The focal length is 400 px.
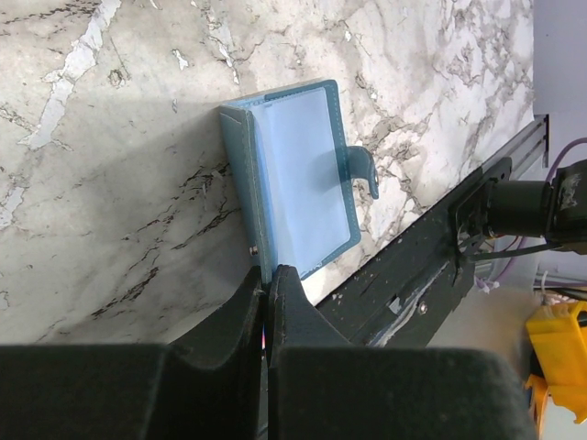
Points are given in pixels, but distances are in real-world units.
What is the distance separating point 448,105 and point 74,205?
0.339 meters

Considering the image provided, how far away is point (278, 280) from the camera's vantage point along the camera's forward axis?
124mm

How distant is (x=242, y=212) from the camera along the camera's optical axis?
0.644ft

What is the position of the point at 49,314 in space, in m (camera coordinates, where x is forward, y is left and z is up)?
(0.135, 0.084, -0.033)

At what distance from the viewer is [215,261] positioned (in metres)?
0.187

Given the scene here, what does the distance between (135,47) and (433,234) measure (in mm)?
302

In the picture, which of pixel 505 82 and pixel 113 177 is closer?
pixel 113 177

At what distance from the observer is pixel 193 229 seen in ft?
0.579

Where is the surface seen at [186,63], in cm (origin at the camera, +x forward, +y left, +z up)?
(16.7, 4.5, 6.6)

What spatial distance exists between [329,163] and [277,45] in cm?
6.9

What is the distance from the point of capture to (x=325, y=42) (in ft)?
0.765

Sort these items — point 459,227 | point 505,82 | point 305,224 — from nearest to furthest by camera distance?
point 305,224
point 459,227
point 505,82

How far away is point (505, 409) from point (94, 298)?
0.485ft

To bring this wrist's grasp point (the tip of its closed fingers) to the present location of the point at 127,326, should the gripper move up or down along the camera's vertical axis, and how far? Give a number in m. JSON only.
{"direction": "down", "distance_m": 0.022}

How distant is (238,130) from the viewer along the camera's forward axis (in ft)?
0.563

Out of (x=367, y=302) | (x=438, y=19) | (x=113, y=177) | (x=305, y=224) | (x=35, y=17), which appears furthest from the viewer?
(x=438, y=19)

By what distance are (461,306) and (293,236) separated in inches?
12.11

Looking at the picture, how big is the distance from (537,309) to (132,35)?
0.816 meters

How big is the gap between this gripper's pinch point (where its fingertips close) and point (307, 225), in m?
0.076

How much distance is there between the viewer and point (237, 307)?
99 mm

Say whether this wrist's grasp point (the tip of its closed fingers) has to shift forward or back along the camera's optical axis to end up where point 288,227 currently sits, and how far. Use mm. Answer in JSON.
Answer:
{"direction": "forward", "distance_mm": 62}

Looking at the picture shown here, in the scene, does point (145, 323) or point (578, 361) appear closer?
point (145, 323)

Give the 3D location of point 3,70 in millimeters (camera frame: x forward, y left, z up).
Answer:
(120, 89, 46)

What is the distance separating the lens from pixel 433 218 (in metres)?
0.369

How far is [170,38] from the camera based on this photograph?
0.161 metres

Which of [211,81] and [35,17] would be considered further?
[211,81]

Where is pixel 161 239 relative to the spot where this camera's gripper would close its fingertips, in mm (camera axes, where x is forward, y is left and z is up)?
(16, 47, 12)
